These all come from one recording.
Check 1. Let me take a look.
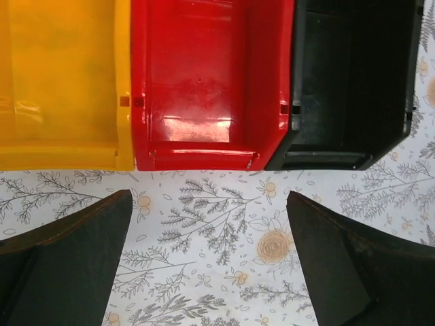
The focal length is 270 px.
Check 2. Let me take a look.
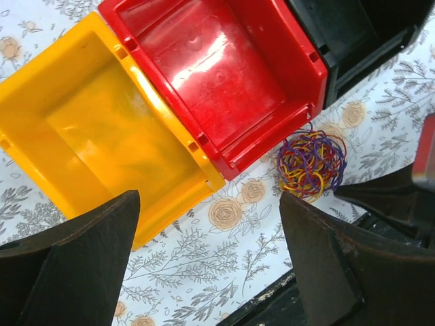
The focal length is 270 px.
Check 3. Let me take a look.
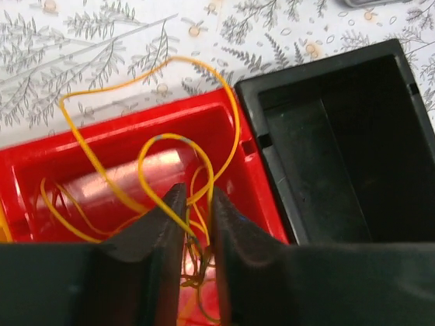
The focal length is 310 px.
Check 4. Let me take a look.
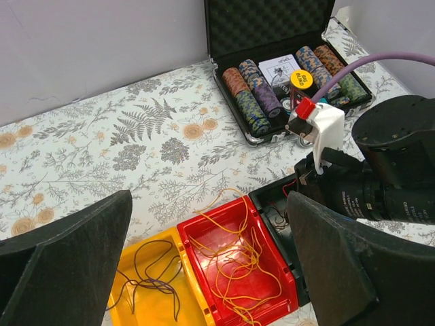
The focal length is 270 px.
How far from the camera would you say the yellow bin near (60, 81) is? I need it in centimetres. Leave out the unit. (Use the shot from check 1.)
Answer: 24.5
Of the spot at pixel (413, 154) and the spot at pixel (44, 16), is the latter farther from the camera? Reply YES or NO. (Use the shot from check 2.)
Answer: NO
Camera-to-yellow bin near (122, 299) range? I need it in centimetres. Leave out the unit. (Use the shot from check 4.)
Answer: 37.5
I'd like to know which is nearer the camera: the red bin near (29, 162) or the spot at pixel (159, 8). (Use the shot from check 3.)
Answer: red bin near (29, 162)
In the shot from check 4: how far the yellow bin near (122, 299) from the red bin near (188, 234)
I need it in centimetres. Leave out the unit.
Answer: 12.7
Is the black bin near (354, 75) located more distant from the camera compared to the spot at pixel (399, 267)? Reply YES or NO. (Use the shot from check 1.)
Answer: YES
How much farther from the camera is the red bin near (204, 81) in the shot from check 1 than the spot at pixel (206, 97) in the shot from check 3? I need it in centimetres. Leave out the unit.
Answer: 11.7
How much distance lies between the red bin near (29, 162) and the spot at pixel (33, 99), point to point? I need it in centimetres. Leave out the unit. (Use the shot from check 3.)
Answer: 9.6
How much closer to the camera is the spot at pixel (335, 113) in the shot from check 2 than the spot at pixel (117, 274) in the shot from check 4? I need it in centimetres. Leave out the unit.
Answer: 7.0
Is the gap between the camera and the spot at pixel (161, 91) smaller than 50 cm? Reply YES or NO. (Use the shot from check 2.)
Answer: YES
